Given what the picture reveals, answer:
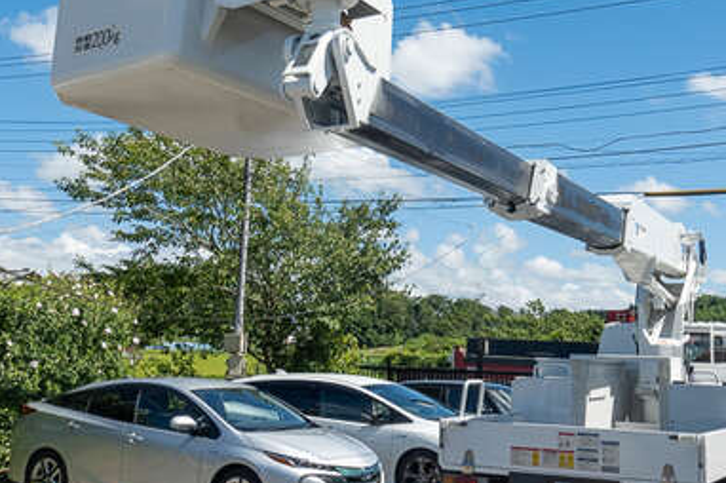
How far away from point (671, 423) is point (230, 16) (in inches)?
198

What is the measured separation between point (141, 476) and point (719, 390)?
585 centimetres

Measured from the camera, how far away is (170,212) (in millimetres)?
23111

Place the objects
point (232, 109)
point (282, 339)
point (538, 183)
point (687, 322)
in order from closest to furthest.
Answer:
1. point (232, 109)
2. point (538, 183)
3. point (687, 322)
4. point (282, 339)

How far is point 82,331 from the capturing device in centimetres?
1193

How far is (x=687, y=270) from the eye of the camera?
7.08 meters

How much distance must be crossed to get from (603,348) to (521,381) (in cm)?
177

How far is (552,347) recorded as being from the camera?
713 inches

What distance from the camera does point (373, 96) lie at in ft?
9.90

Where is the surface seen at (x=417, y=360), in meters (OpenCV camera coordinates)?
(1.82, 3.91, 30.26)

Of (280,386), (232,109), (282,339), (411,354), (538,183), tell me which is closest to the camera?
(232,109)

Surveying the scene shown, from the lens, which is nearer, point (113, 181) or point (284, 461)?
point (284, 461)

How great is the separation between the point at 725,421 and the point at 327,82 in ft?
15.2

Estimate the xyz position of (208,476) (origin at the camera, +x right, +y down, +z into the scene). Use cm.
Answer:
(-150, 227, 908)

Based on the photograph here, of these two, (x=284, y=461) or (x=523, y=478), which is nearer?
(x=523, y=478)

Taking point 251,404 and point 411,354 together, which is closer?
point 251,404

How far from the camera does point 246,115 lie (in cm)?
271

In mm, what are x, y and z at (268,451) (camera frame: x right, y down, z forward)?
(-890, 2000, 8879)

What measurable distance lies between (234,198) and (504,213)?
61.3ft

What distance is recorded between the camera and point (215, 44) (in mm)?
2472

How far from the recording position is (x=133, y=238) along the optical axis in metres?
23.1

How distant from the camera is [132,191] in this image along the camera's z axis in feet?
74.7

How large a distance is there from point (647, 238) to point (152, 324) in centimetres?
1831
